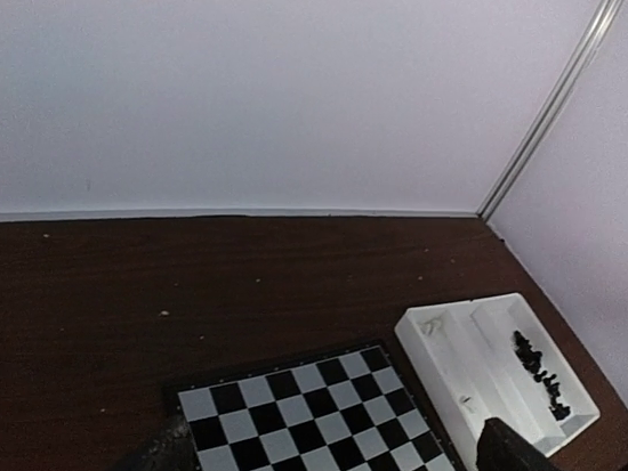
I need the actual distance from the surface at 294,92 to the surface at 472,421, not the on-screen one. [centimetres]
Somewhere around 51.8 cm.
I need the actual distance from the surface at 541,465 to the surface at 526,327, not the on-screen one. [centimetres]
Somewhere around 63.1 cm.
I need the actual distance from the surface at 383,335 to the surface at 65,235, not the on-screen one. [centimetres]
Somewhere around 46.3 cm.
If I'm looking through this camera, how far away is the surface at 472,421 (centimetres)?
Looks like 43.2 cm.
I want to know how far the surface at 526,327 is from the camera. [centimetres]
That's 59.0 cm.
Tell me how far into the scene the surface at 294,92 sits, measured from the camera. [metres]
The surface at 294,92 sits about 0.535 m away.
